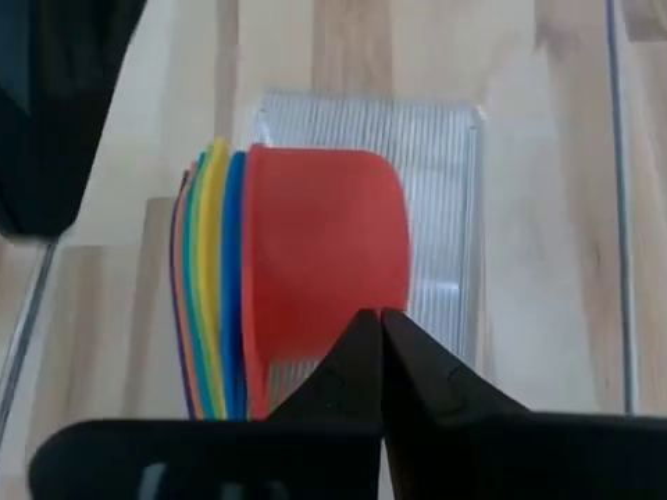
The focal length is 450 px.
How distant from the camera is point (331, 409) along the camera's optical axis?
0.061m

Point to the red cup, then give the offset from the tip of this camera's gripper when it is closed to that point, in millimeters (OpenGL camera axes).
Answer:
[325, 264], offset (-12, 14, -29)

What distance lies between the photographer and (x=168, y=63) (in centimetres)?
26.5

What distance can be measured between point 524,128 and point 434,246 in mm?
83

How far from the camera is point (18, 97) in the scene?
2.97 inches

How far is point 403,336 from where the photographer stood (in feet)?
0.289

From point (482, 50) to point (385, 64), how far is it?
5.6 cm

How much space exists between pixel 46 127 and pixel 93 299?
0.170 m

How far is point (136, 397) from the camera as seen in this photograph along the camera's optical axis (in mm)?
212

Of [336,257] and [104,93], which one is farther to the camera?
[336,257]

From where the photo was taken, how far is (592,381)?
0.204 meters

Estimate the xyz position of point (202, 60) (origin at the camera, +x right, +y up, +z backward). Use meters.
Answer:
(-0.077, 0.111, -0.264)

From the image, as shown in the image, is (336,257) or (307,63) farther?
(307,63)

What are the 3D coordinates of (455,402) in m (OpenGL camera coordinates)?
(0.017, -0.021, -0.064)

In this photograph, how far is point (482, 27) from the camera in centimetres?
26.1

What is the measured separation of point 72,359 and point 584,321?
24.6cm

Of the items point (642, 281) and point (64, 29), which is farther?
point (642, 281)

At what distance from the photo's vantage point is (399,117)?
247 mm
